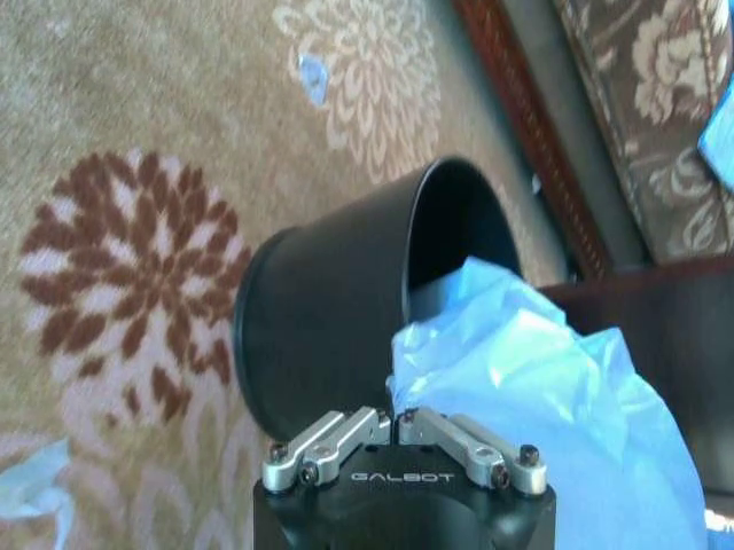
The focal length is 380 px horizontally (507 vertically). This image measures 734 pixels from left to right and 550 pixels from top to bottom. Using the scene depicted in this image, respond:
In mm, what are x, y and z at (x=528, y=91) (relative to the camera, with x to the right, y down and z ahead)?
(362, -328, 857)

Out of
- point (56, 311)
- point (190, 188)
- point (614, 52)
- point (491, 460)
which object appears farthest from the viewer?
point (614, 52)

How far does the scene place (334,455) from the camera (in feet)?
0.433

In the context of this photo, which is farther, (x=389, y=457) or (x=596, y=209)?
(x=596, y=209)

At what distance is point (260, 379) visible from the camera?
0.421 meters

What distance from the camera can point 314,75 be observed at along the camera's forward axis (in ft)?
1.896

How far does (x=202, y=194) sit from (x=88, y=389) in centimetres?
18.7

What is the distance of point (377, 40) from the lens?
2.302 feet

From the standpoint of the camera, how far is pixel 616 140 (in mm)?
787

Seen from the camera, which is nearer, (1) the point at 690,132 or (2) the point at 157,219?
(2) the point at 157,219

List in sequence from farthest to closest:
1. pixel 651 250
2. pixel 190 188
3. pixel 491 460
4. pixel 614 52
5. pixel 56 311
1. pixel 651 250
2. pixel 614 52
3. pixel 190 188
4. pixel 56 311
5. pixel 491 460

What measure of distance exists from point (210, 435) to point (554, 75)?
0.850 meters

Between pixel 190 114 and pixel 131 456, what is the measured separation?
11.15 inches

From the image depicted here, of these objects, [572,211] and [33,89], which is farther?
[572,211]

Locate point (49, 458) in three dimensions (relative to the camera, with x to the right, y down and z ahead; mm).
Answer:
(-269, 112, 313)

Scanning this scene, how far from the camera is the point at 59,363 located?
324mm

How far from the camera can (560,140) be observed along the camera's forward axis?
36.67 inches

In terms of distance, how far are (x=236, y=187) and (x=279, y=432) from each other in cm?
23.0

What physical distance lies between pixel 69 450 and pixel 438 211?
394 mm

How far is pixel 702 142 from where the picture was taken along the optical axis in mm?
752

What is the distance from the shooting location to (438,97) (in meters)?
0.833

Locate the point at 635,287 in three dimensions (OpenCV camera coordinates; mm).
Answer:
(466, 8, 652)

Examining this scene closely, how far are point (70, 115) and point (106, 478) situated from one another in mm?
255
